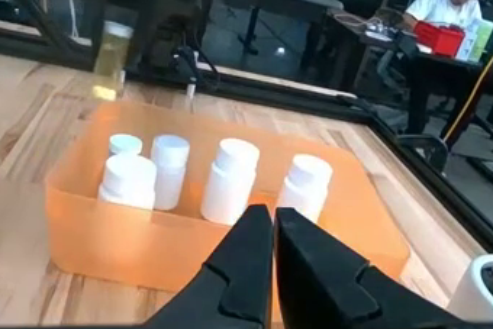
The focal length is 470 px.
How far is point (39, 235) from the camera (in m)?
0.35
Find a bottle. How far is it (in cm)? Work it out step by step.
Position in the image: (232, 173)
Endpoints: (209, 175), (251, 188)
Size in pixels = sqrt((251 - 209)**2 + (188 - 175)**2) = 44 px
Actual size ~ 3.7 cm
Depth = focal length * actual size / size in pixels = 470 * 3.7 / 44 = 39.5 cm
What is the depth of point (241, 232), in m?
0.09
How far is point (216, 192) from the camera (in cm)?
40.7
